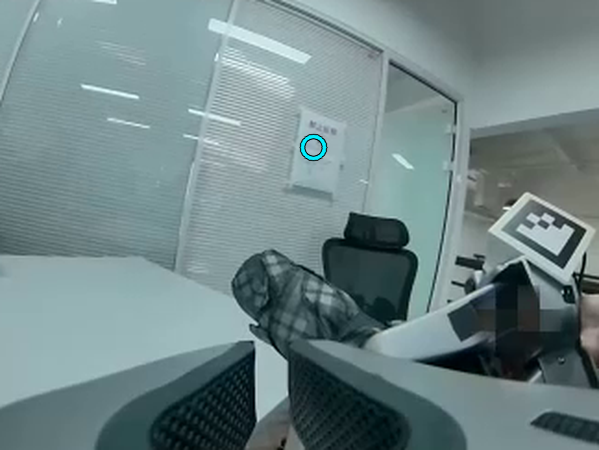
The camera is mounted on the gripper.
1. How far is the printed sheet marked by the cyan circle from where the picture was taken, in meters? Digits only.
1.58
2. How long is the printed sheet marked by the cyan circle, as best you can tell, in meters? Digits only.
0.46
